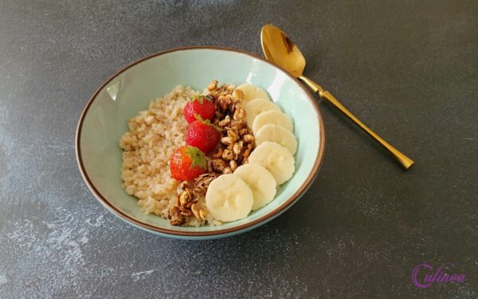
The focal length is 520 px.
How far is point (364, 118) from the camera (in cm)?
43.7
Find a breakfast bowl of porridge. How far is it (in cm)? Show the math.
Pixel: (201, 143)
Edge pixels: (76, 147), (323, 135)
Size in pixels = √((323 - 76)² + (147 - 135)²) = 247 px
Actual size ≈ 18.5 cm
Depth = focal length × actual size / size in pixels = 520 × 18.5 / 247 = 38.9 cm
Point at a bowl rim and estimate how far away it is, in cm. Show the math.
Pixel: (211, 232)
Edge pixels: (77, 155), (323, 153)
Size in pixels = √((323 - 77)² + (155 - 153)²) = 246 px
Actual size ≈ 16.0 cm
Depth = focal length × actual size / size in pixels = 520 × 16.0 / 246 = 33.8 cm
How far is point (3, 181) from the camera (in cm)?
40.6
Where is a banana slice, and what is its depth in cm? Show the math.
Pixel: (229, 198)
Edge pixels: (207, 190), (252, 206)
Size in pixels = √((252 - 207)² + (206 - 190)²) = 48 px
Actual size ≈ 3.2 cm
Depth = focal length × actual size / size in pixels = 520 × 3.2 / 48 = 34.7 cm
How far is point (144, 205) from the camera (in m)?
0.362
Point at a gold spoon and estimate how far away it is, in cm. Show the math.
Pixel: (295, 68)
Edge pixels: (260, 31), (409, 167)
Size in pixels = √((409 - 260)² + (167 - 31)²) = 202 px
Actual size ≈ 18.8 cm
Depth = focal length × actual size / size in pixels = 520 × 18.8 / 202 = 48.4 cm
